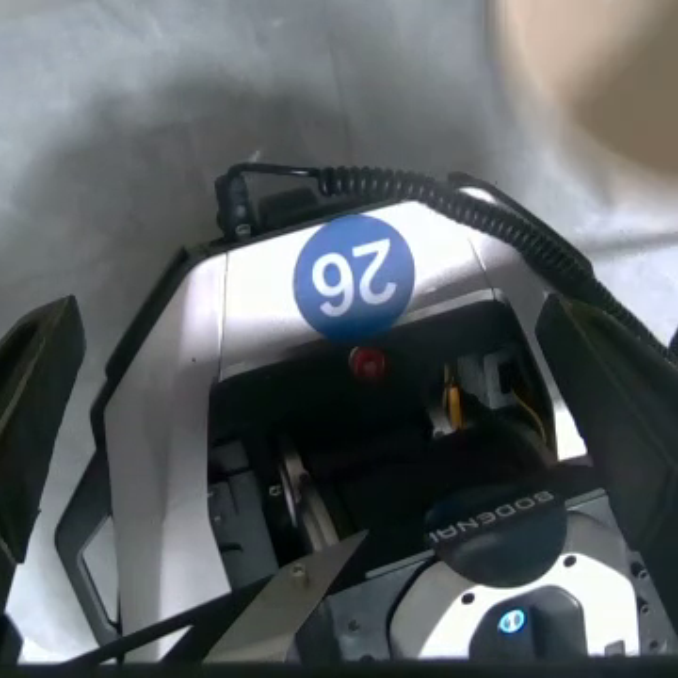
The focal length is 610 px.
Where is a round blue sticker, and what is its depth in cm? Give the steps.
Position in the image: (353, 275)
Endpoints: (354, 215), (354, 339)
Apparent size = 339 - 215 = 124 px
Real size ≈ 10.1 cm
Depth = focal length * real size / apparent size = 610 * 10.1 / 124 = 49.7 cm
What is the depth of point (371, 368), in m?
0.513
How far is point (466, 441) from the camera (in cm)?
52.5
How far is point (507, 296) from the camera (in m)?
0.520
